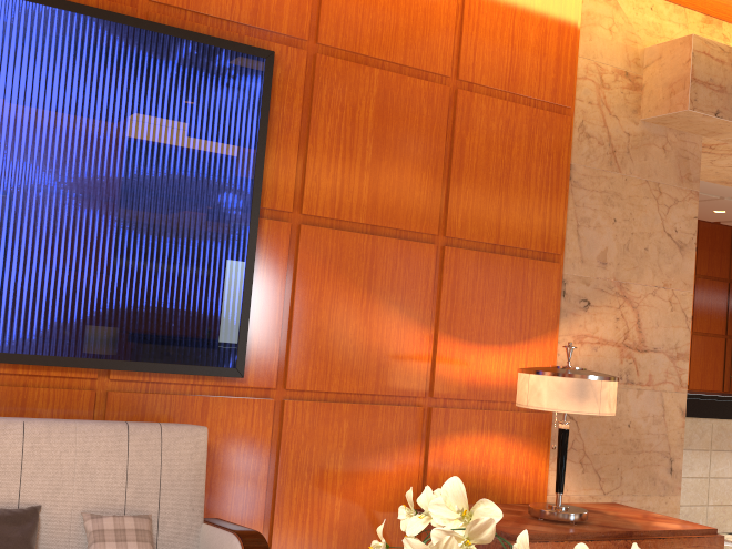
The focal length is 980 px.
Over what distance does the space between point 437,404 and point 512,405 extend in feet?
1.55

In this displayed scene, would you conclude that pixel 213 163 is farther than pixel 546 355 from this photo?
No

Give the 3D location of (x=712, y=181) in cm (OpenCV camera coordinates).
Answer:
(256, -69, 722)

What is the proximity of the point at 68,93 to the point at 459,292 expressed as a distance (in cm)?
210

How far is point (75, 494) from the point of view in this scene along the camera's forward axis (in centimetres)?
366

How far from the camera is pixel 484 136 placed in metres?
5.01

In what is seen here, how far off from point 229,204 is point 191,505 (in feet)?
4.17

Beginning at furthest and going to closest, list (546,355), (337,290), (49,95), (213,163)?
(546,355) > (337,290) > (213,163) > (49,95)

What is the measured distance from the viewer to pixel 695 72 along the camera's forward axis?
5.35 m

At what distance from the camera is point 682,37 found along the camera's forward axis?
5414mm

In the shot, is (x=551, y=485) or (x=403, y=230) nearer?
(x=403, y=230)

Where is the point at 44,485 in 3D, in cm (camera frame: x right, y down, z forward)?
(-117, 77, 361)

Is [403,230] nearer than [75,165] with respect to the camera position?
No

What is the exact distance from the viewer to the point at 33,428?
12.0 ft

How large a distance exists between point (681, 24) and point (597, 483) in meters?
2.73

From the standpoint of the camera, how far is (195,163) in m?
4.19

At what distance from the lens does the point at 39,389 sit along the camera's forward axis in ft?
12.8

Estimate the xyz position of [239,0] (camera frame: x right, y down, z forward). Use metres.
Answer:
(-0.56, -1.22, 4.36)

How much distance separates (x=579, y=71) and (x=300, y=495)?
2.75 metres

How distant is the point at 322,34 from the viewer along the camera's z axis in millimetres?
4561

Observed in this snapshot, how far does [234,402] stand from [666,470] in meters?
2.74

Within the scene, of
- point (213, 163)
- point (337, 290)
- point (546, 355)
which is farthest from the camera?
point (546, 355)

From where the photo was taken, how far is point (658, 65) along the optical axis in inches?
218
